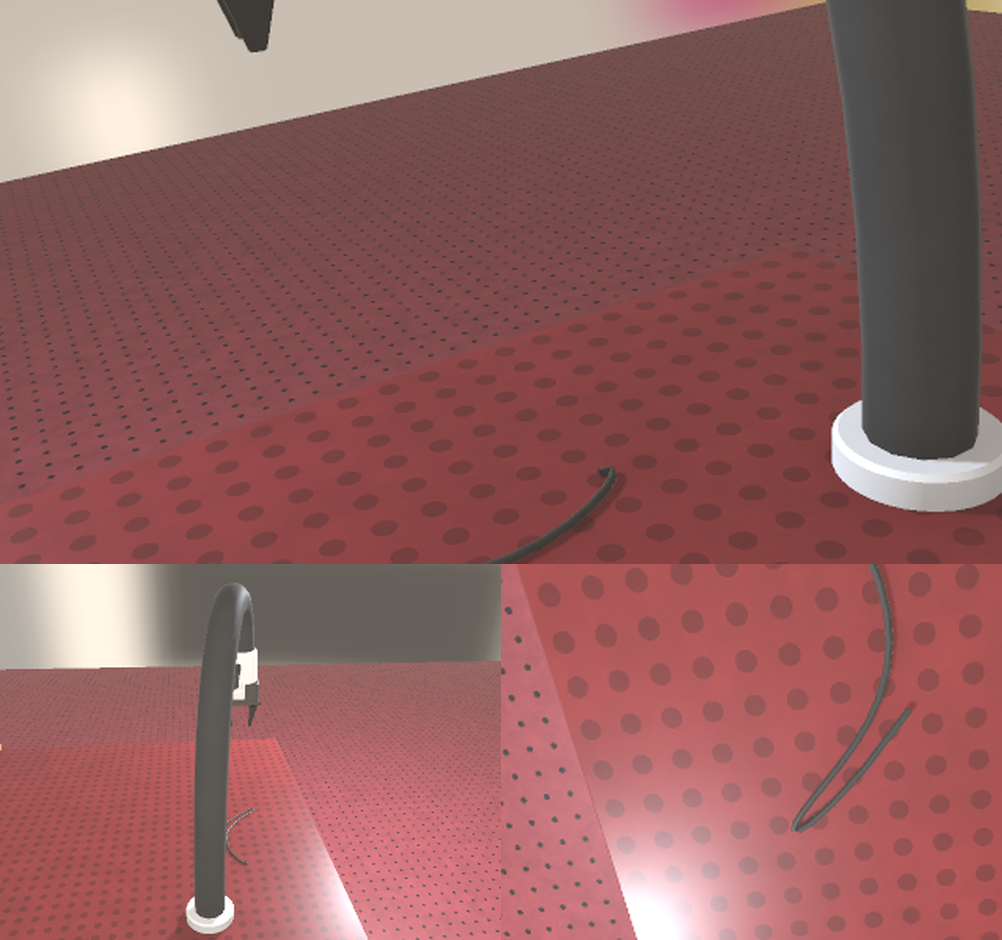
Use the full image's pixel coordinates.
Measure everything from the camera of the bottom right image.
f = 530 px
Operator: Taking depth into account, what's the distance between the spot at pixel column 743, row 810 and the spot at pixel column 948, row 682 in m?
Robot: 0.170 m
Operator: What's the camera's distance to the spot at pixel column 743, row 810 in m?
Robot: 0.391 m
Operator: In the actual world, the spot at pixel column 877, row 711 is how far from the spot at pixel column 557, row 592 in m?
Robot: 0.221 m
Operator: Please tell me the depth of the spot at pixel column 948, row 682 as seen from the camera. Answer in m.
Robot: 0.341 m
Operator: Estimate depth: the spot at pixel column 877, row 711. Answer in m.
Robot: 0.354 m
